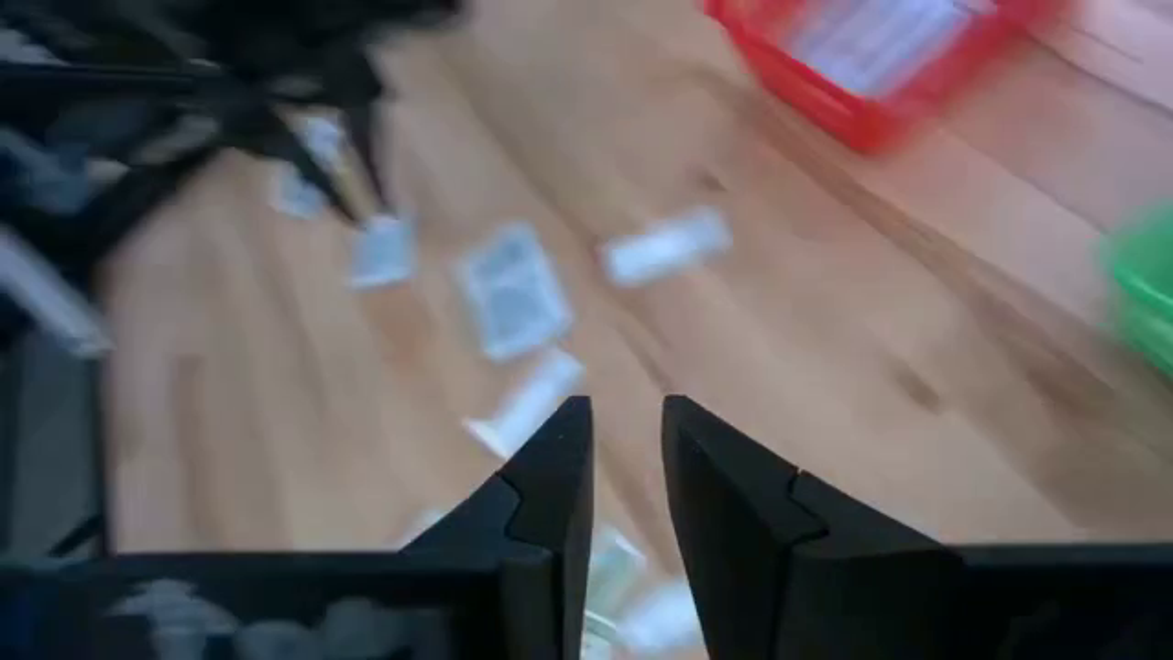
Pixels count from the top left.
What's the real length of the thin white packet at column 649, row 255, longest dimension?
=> Best guess, 2.5 inches.
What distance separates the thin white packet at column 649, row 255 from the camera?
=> I'd estimate 12.3 inches.
